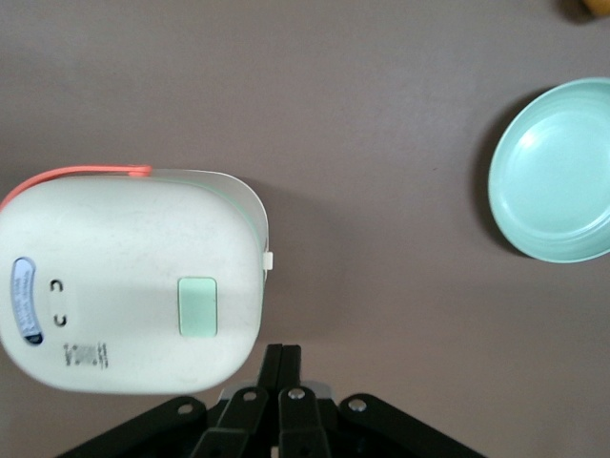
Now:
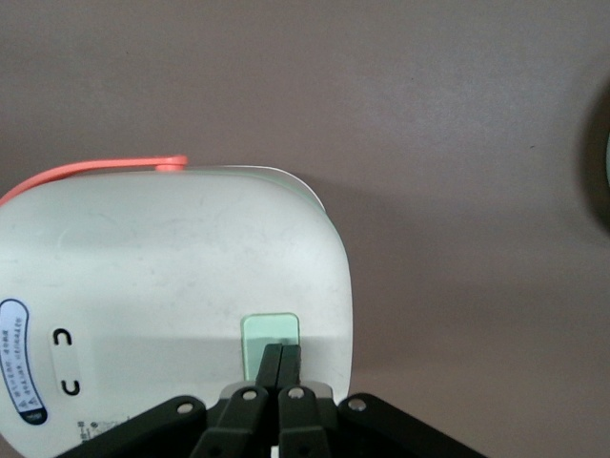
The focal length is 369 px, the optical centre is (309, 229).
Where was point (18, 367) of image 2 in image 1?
[24, 305]
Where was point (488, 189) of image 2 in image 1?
[399, 200]
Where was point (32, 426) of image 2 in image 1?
[31, 346]
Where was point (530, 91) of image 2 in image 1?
[434, 125]
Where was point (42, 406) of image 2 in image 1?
[39, 333]
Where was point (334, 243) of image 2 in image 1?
[244, 233]
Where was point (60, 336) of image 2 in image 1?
[55, 284]
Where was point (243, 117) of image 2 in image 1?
[205, 131]
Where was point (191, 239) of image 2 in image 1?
[146, 224]
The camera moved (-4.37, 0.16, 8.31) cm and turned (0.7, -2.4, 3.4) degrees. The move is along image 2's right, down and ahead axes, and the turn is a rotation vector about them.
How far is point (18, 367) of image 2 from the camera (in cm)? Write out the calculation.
Same point in image 1: (24, 305)
Lens distortion: small
Corrected for the turn = (24, 305) rotated by (-0.7, 2.4, -3.4) degrees = (52, 323)
Disparity in y = 323 - 367 = -44 px
Pixels from centre = 323 - 229 = 94 px
Depth = (focal length · move down - pixels from centre · move ahead) / disparity = (369 · 0.16 - 94 · 8.31) / (-44) = (59.04 - 781.14) / (-44) = -722.1 / (-44) = 16.4 cm
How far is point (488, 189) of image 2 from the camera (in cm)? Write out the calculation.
Same point in image 1: (399, 200)
Lens distortion: small
Corrected for the turn = (399, 200) rotated by (-0.7, 2.4, -3.4) degrees = (414, 198)
Disparity in x = 414 - 488 = -74 px
Pixels from centre = 414 - 309 = 105 px
Depth = (focal length · move right - pixels from centre · move ahead) / disparity = (369 · (-4.37) - 105 · 8.31) / (-74) = (-1612.53 - 872.55) / (-74) = -2485.08 / (-74) = 33.6 cm
